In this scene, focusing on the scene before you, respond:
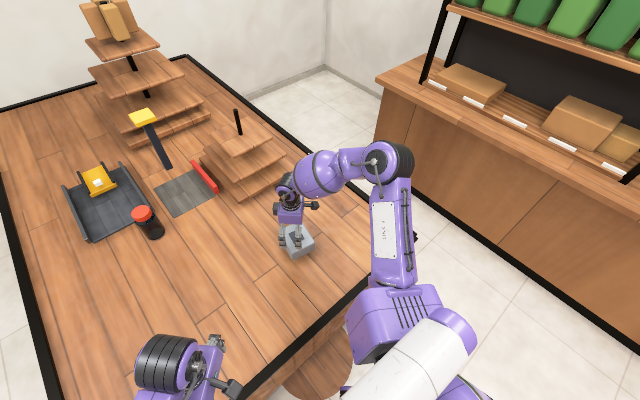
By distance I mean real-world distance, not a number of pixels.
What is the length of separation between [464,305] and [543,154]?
978 mm

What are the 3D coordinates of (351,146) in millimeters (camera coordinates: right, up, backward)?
(298, 506, -2752)

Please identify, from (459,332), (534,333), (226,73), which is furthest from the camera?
(226,73)

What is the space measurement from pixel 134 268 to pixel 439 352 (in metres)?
1.062

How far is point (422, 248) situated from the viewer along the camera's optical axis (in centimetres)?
206.5

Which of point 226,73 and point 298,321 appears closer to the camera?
point 298,321

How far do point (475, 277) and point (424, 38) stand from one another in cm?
202.7

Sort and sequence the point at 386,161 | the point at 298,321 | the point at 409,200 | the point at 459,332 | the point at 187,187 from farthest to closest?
the point at 187,187
the point at 298,321
the point at 409,200
the point at 386,161
the point at 459,332

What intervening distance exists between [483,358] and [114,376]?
68.50 inches

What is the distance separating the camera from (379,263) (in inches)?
25.20

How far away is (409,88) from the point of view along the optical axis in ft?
6.143

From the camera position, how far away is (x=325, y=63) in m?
3.651

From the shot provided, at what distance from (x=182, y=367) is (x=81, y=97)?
2.021 m

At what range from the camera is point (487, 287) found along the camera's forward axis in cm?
189.1

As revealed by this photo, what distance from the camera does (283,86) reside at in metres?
3.390

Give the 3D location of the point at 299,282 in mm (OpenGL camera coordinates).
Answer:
(-73, -295, -1041)

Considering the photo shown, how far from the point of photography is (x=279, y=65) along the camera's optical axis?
10.588 feet

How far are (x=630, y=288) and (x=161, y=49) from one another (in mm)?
3459

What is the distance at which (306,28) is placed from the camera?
317.7cm

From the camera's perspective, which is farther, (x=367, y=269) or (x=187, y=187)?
(x=187, y=187)

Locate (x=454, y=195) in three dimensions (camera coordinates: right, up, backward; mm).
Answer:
(955, 32, -2065)

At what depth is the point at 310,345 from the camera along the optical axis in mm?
1418

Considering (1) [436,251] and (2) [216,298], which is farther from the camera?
(1) [436,251]
